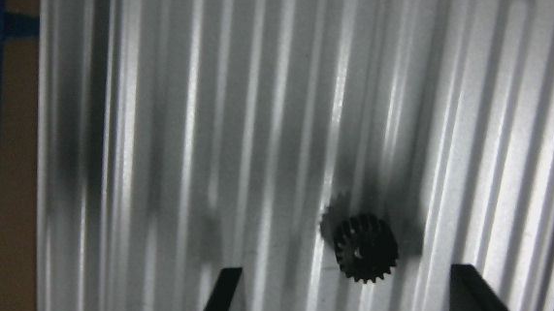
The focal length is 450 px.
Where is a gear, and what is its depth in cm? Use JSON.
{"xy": [365, 244], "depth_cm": 15.3}
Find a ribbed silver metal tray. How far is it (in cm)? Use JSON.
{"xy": [259, 55], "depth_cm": 15.3}
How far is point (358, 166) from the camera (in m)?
0.160
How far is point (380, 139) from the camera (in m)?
0.159
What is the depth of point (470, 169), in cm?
16.1
